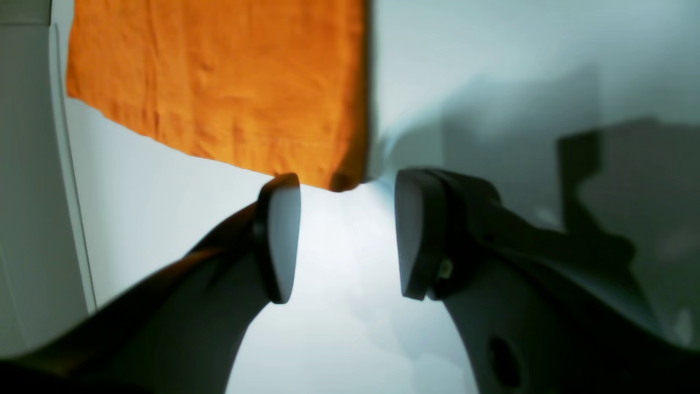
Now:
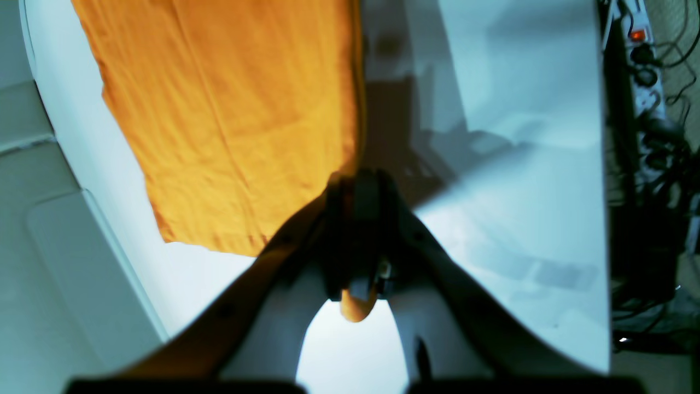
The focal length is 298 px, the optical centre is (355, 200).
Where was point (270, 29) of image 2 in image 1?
out of view
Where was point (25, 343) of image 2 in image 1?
out of view
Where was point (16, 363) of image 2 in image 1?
out of view
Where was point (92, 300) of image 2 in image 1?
out of view
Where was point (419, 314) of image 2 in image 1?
on the gripper
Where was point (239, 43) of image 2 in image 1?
out of view
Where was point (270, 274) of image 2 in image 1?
on the gripper
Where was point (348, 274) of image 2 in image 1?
on the gripper
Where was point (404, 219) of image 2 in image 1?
on the gripper
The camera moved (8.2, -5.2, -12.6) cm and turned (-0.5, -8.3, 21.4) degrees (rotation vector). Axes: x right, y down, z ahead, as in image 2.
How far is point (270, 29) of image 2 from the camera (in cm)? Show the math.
Match in image 1: out of view, so can't triangulate
Depth by eye ≈ 15.1 cm
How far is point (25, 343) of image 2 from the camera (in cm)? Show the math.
Match in image 1: out of view, so can't triangulate
Depth by eye ≈ 51.9 cm
